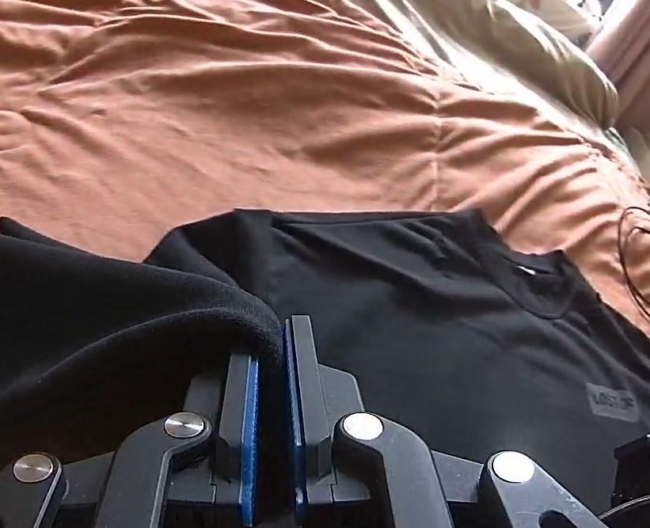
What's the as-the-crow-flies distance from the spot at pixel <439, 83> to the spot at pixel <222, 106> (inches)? Straight-line distance, the spot at pixel <439, 83> to the spot at pixel <222, 106>: 12.8 in.
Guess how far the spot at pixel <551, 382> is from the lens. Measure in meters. The distance from the camera to the spot at pixel <551, 382> is 0.409 m.
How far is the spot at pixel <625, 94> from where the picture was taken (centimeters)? The estimated depth of the spot at pixel <625, 94> from the camera is 137.7 cm.
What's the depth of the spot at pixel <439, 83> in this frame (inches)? In camera coordinates, the spot at pixel <439, 83> has a depth of 23.9 in.
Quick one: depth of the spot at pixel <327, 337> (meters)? The distance from the camera to the spot at pixel <327, 337> is 0.325 m.
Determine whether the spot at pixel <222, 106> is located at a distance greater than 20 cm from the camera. Yes.
